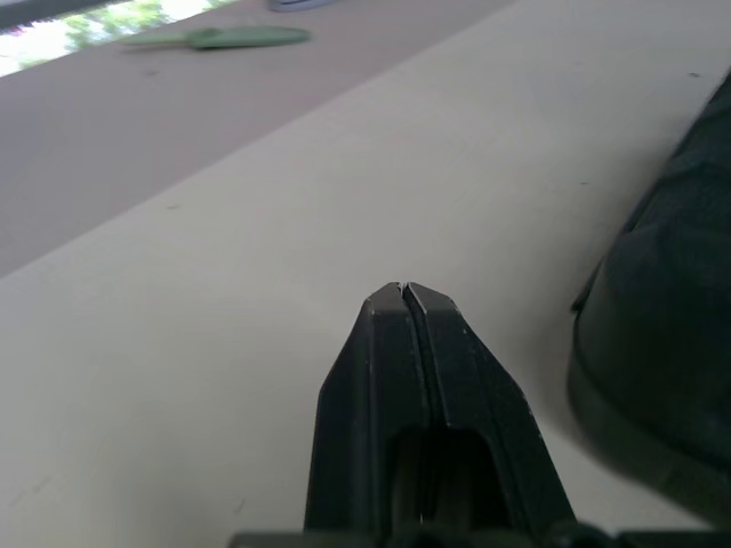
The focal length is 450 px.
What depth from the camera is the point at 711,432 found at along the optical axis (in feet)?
0.321

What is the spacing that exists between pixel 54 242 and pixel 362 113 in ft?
0.586

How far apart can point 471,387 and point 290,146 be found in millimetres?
215

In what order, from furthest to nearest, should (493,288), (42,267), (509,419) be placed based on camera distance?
1. (42,267)
2. (493,288)
3. (509,419)

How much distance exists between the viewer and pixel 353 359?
0.229 feet

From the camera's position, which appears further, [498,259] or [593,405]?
[498,259]

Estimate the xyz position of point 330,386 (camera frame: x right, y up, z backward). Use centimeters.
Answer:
(-0.5, -1.7, -6.9)

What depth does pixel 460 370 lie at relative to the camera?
0.065 m

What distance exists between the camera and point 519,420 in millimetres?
62

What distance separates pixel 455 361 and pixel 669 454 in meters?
0.074

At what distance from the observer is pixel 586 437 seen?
0.118 m

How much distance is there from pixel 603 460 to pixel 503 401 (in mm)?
72

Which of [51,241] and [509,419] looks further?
[51,241]

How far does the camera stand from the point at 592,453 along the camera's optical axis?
0.116m

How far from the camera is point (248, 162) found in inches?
9.71

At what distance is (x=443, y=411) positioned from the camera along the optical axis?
0.060 metres

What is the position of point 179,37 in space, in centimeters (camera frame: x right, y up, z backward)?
(-19.5, 25.1, -47.2)

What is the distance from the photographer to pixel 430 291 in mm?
85

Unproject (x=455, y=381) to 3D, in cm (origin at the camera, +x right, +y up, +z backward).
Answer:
(1.3, -1.5, -6.4)

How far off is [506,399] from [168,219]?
0.200 m

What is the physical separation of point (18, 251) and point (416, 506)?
239mm

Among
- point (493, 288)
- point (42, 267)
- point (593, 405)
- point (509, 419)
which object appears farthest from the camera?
point (42, 267)

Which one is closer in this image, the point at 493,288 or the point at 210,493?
the point at 210,493
